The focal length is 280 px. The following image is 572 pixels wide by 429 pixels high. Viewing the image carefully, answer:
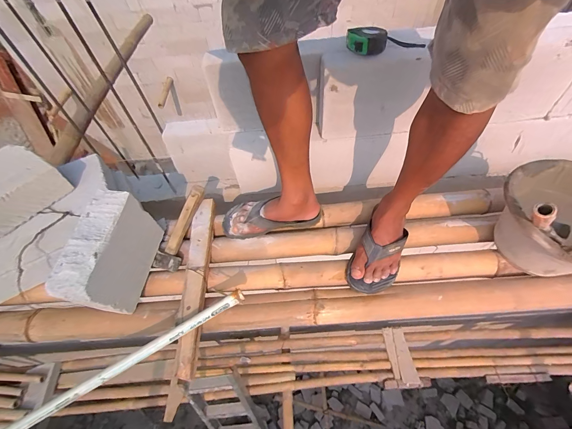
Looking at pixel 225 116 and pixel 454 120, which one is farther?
pixel 225 116

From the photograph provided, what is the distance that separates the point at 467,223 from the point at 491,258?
0.10 m

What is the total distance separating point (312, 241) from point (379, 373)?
1.62m

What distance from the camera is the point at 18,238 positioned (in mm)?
583

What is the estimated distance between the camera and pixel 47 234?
61.1 centimetres

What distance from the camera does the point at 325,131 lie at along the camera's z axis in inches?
29.81

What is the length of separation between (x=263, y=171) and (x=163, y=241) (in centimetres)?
35.3

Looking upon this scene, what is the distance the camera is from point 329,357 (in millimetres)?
1960

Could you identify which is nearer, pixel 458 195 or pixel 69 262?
pixel 69 262

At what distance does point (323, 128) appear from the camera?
2.466 feet

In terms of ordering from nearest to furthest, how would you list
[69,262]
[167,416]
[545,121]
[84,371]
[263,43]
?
[263,43] → [69,262] → [545,121] → [167,416] → [84,371]

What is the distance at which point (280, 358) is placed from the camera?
1.98 m

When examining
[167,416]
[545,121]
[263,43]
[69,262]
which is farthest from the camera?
[167,416]

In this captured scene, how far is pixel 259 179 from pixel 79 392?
65.1 centimetres

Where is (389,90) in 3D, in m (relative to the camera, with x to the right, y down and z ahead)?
(0.247, -0.297, 0.669)

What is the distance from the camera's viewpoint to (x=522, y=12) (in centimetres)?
27.8

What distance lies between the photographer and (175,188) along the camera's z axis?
962mm

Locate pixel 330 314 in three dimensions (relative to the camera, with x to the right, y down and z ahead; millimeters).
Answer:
(98, 220, 620)

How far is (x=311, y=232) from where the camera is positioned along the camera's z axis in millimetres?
728

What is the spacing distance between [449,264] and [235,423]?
7.353ft

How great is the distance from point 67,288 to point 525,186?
3.074ft

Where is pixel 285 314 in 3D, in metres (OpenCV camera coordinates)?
(0.000, 0.223, 0.622)

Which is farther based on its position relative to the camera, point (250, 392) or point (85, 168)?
point (250, 392)
